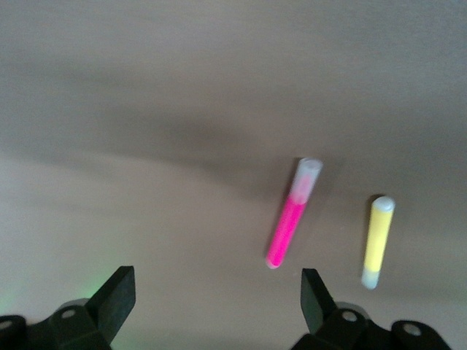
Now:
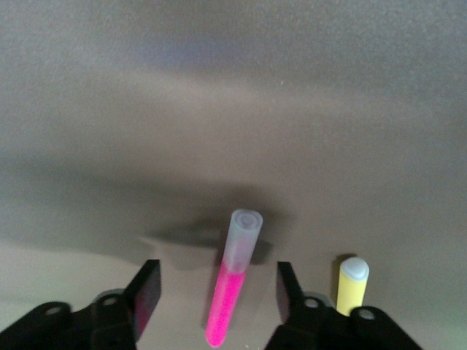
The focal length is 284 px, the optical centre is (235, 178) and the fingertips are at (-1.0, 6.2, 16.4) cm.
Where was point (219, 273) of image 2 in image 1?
[285, 203]
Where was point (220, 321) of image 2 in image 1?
[282, 242]
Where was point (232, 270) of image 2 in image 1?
[296, 201]
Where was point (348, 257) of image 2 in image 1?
[379, 197]
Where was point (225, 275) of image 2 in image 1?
[290, 205]
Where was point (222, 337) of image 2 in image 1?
[282, 256]
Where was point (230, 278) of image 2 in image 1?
[294, 207]
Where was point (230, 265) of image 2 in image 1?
[295, 197]
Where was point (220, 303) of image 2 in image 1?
[283, 228]
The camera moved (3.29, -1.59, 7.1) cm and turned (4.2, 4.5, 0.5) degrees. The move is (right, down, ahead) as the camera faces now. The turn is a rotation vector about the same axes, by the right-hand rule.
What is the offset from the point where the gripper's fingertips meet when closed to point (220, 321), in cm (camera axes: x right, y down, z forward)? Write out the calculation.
Same point in image 1: (282, 242)
Lens distortion: small
Corrected for the turn = (282, 242) rotated by (-4.2, -4.5, -0.5) degrees = (261, 263)
Disparity in y = 263 − 321 = -58 px
Pixels from centre = 263 − 178 = 85 px
Depth = (focal length × move down − pixels from centre × move ahead) ÷ disparity = (284 × (-1.59) − 85 × 7.1) ÷ (-58) = (-451.56 − 603.5) ÷ (-58) = -1055.06 ÷ (-58) = 18.2 cm
Right of the camera = (x − centre x) × depth ÷ focal length = (220 − 235) × 18.2 ÷ 284 = -1.0 cm
Down from the camera = (y − centre y) × depth ÷ focal length = (321 − 178) × 18.2 ÷ 284 = 9.2 cm
From the fingertips = (right, down, depth) − fingertips = (-1.0, 9.2, 18.2) − (-1.0, 6.2, 16.4) = (0.0, 3.0, 1.8) cm
Between the fingers? no
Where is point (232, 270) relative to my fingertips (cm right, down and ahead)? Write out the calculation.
Same point in image 1: (296, 201)
Lens distortion: small
Corrected for the turn = (296, 201) rotated by (-4.2, -4.5, -0.5) degrees = (274, 221)
Disparity in y = 221 − 270 = -49 px
Pixels from centre = 221 − 178 = 43 px
Depth = (focal length × move down − pixels from centre × move ahead) ÷ disparity = (284 × (-1.59) − 43 × 7.1) ÷ (-49) = (-451.56 − 305.3) ÷ (-49) = -756.86 ÷ (-49) = 15.4 cm
Right of the camera = (x − centre x) × depth ÷ focal length = (232 − 235) × 15.4 ÷ 284 = -0.2 cm
Down from the camera = (y − centre y) × depth ÷ focal length = (270 − 178) × 15.4 ÷ 284 = 5.0 cm
From the fingertips = (right, down, depth) − fingertips = (-0.2, 5.0, 15.4) − (-1.0, 6.2, 16.4) = (0.8, -1.2, -1.0) cm
Between the fingers? maybe
